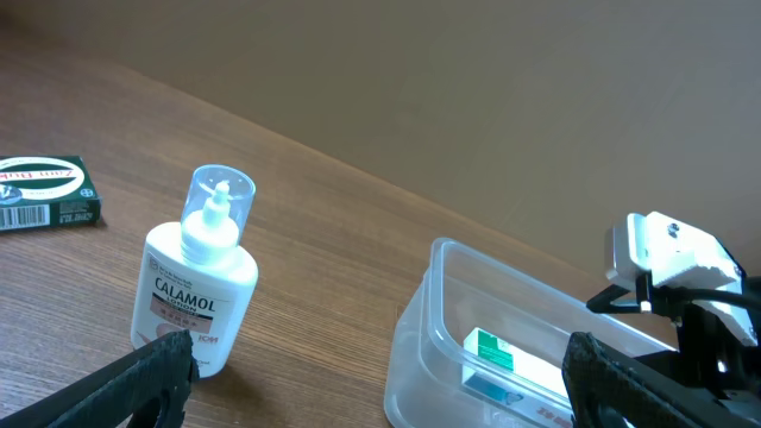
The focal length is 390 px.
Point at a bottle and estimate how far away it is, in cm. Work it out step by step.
Position in the image: (197, 302)
Opposite edges: (145, 245), (255, 287)
Span in pixels = √((255 - 145)² + (287 - 245)²) = 118 px
True span ≈ 5.9 cm
Depth = focal length · true span / span in pixels = 390 · 5.9 / 118 = 19.5 cm
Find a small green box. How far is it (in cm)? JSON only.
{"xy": [44, 195], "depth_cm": 27.4}
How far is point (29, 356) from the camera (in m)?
0.213
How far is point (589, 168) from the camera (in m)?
0.607
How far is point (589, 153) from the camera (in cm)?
59.5
